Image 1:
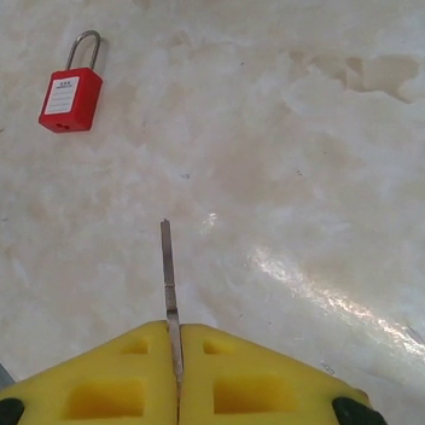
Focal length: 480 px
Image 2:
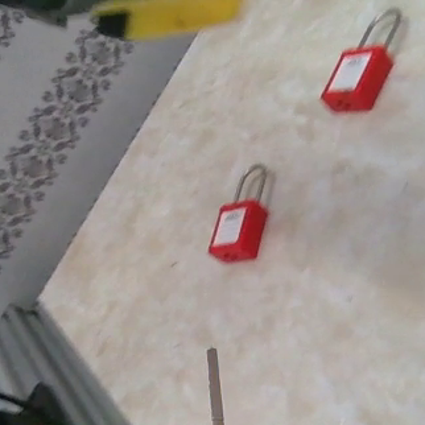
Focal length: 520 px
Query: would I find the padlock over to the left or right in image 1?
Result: left
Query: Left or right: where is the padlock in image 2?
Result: right
